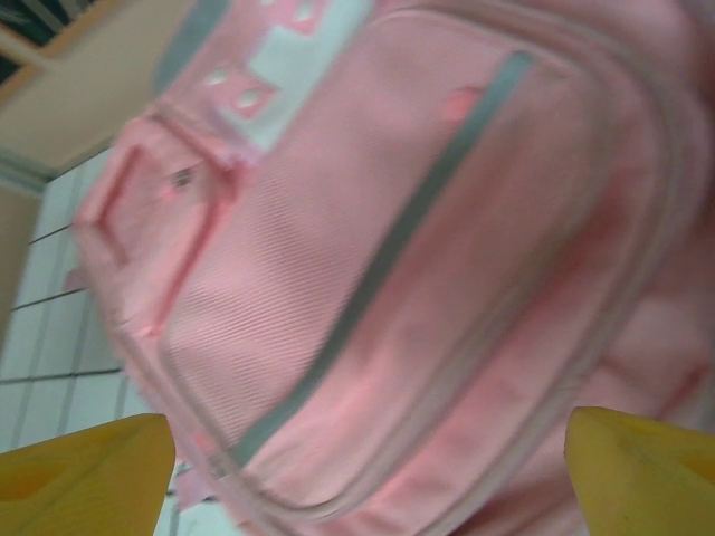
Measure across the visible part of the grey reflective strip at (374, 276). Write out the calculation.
True size ~ 20.3 cm
Endpoints: (241, 466), (530, 55)
Size in the image = sqrt((530 - 241)**2 + (466 - 55)**2) = 502 px
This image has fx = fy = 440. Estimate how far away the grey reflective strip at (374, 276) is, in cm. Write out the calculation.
Distance from the camera = focal length * true size / size in the image = 440 * 20.3 / 502 = 17.8 cm
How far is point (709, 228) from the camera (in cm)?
15.2
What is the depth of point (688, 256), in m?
0.151
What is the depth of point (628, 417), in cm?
8.3
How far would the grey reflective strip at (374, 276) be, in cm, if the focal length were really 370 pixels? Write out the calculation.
Distance from the camera = focal length * true size / size in the image = 370 * 20.3 / 502 = 15.0 cm
